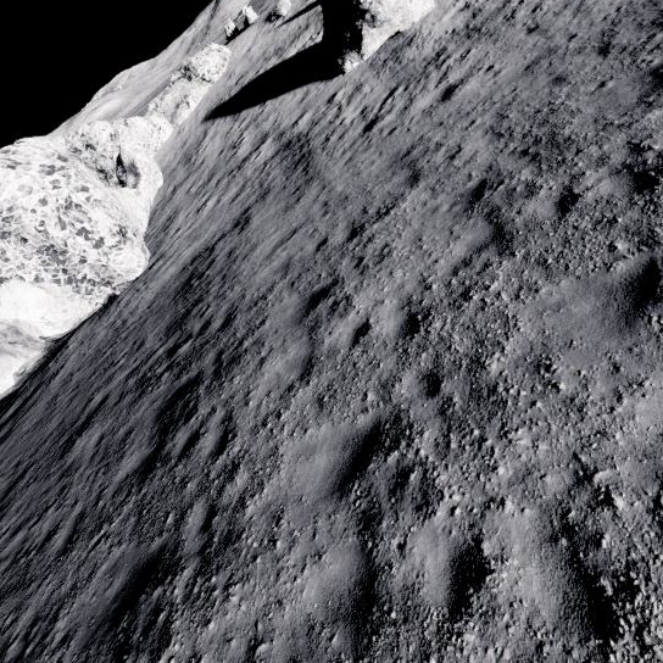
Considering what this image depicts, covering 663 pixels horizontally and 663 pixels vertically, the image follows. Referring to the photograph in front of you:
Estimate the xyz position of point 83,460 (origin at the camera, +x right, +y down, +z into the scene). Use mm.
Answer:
(-6423, 3309, 10260)

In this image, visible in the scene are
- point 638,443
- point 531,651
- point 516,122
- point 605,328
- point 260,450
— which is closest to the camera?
point 531,651

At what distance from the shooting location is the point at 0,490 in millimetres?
12377

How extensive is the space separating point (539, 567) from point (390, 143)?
12.1 m

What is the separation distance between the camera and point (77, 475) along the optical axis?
9887 millimetres

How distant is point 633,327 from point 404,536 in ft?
11.8

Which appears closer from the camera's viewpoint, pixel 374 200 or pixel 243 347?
pixel 243 347

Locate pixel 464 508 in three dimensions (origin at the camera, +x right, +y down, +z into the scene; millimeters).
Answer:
(1452, 1920, 4316)

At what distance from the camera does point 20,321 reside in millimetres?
16537

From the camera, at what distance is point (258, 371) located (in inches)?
324

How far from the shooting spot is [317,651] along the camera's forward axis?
4241 mm

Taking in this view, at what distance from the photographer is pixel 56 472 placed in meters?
10.7

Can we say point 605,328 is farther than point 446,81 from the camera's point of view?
No

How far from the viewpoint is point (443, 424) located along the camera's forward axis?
5.10 metres

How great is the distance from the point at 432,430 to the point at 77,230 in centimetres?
1774

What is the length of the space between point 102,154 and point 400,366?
36.9 m

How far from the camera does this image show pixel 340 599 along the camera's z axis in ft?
14.6

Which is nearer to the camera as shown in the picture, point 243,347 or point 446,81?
point 243,347

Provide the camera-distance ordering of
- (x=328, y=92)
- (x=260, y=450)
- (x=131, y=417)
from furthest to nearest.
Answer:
1. (x=328, y=92)
2. (x=131, y=417)
3. (x=260, y=450)

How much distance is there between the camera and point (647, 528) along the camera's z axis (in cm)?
341

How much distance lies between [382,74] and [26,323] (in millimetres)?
19111

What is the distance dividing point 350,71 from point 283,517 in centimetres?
2198

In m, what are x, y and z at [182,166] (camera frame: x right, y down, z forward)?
(-10.97, -12.18, 28.25)
